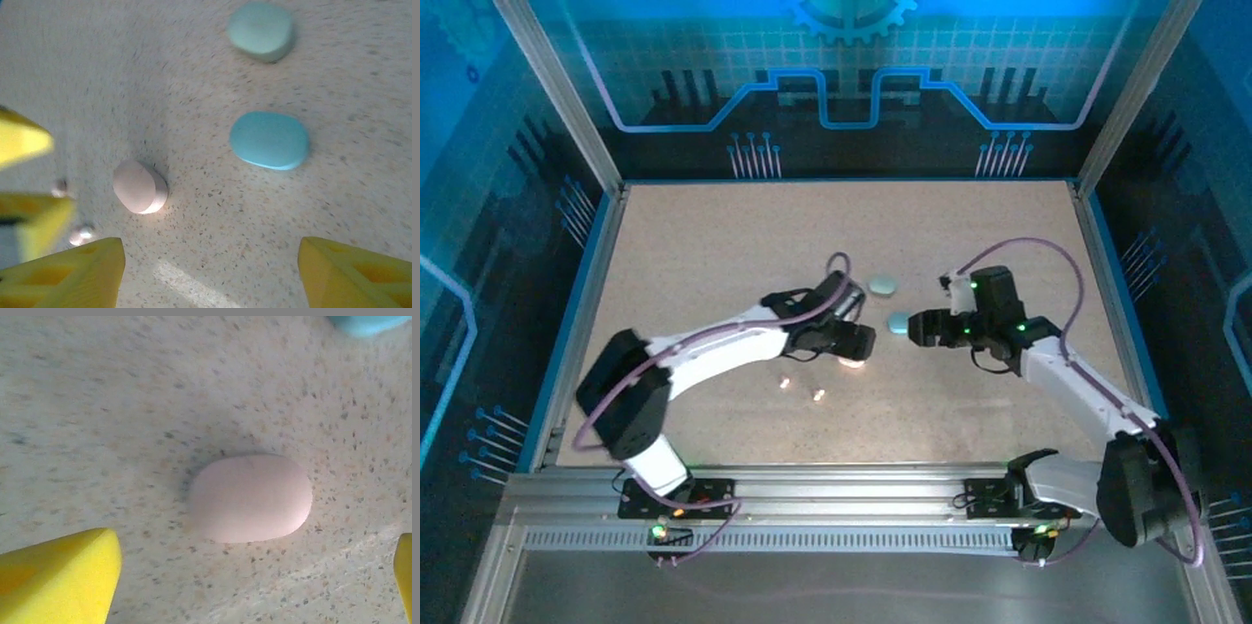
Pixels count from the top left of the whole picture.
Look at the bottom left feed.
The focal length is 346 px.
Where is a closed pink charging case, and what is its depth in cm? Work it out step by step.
Pixel: (250, 497)
Edges: (188, 503), (311, 493)
Apparent size = sqrt((311 - 188)**2 + (503 - 493)**2) = 123 px
Physical size ~ 6.1 cm
Depth = focal length * physical size / apparent size = 346 * 6.1 / 123 = 17.2 cm
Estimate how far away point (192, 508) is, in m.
0.17
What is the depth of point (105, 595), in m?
0.09
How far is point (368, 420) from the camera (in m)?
0.20
